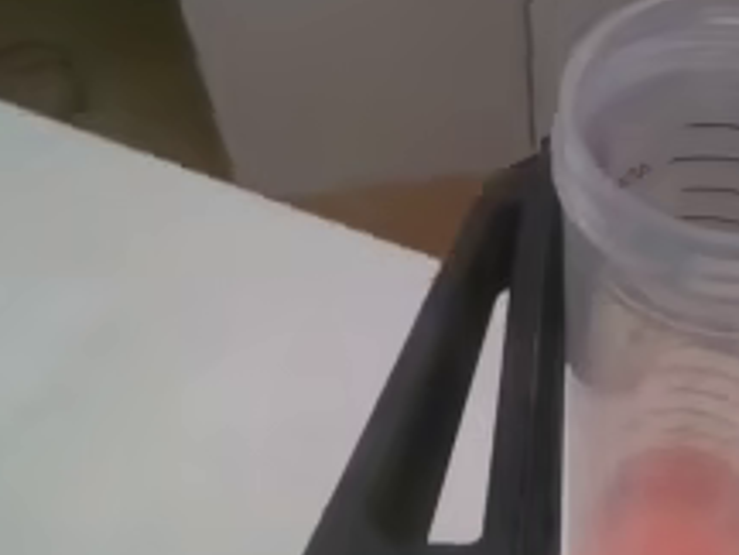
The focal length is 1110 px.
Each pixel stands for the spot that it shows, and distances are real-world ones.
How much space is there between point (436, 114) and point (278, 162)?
0.23 metres

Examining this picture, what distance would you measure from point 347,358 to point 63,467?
101 millimetres

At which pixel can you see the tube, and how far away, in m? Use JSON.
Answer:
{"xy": [689, 474], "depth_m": 0.117}

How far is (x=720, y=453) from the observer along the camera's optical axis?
0.11 meters

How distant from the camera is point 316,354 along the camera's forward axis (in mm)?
422

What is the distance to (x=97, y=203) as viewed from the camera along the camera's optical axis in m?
0.49

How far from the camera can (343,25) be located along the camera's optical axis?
4.467ft

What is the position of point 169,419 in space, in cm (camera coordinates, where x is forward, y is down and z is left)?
(41.4, 5.0, 6.7)

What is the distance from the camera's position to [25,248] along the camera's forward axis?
1.572 feet

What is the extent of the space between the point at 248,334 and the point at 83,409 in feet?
0.20

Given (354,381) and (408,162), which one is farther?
(408,162)

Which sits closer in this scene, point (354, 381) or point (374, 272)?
point (354, 381)

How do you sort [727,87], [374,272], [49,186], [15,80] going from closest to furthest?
[727,87]
[374,272]
[49,186]
[15,80]

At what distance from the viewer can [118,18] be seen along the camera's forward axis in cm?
193.9

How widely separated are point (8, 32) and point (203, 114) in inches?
16.02

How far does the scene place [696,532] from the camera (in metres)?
0.12

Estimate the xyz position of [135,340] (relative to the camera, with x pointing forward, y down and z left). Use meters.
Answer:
(0.440, 0.023, 0.083)

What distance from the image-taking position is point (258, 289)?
44.7 cm
